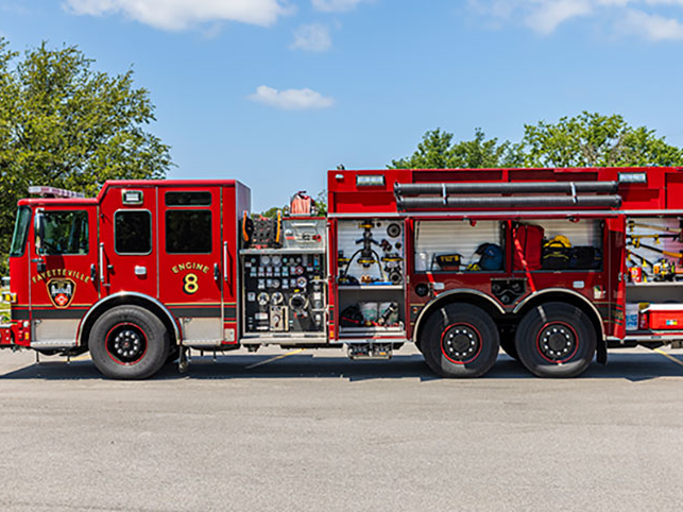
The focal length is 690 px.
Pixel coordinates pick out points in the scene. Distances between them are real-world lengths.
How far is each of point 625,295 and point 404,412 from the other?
400cm

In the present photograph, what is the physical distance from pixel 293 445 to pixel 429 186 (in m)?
4.49

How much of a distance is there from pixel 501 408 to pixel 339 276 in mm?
3078

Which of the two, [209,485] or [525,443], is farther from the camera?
[525,443]

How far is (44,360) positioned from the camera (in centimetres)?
1180

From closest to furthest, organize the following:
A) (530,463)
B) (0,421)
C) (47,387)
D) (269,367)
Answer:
(530,463) → (0,421) → (47,387) → (269,367)

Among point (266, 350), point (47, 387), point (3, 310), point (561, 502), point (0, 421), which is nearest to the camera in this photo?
point (561, 502)

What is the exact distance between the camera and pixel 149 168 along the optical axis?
1232 inches

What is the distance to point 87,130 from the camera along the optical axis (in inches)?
1180

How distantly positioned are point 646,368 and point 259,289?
6052mm

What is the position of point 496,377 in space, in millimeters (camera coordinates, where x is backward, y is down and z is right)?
(-9844, 1726, 2201)

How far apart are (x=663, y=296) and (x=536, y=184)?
2.49 meters

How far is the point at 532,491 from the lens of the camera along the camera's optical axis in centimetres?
499

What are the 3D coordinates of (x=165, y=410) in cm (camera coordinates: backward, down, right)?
(-780, 173, -197)

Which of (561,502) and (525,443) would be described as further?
(525,443)

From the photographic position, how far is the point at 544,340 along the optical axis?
9.68m

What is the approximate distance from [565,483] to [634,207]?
5.66 m

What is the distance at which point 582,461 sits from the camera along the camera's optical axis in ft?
18.7

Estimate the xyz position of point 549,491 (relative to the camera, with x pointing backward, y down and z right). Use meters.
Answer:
(-4.99, 1.69, 1.50)

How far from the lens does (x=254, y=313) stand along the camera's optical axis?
388 inches

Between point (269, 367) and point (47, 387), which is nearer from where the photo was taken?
point (47, 387)

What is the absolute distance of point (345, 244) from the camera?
32.3ft

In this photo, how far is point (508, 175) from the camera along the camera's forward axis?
31.7 feet
